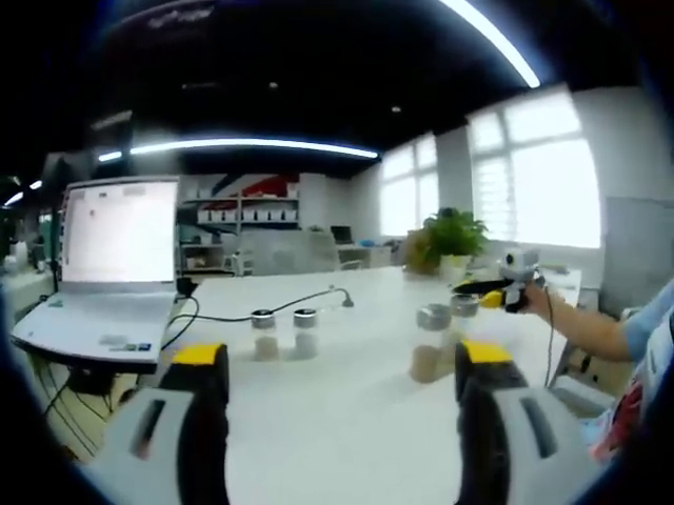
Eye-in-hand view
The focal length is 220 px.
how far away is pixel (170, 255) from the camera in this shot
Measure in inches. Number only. 13.5
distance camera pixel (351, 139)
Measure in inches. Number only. 158.6
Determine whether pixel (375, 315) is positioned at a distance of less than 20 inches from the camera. no
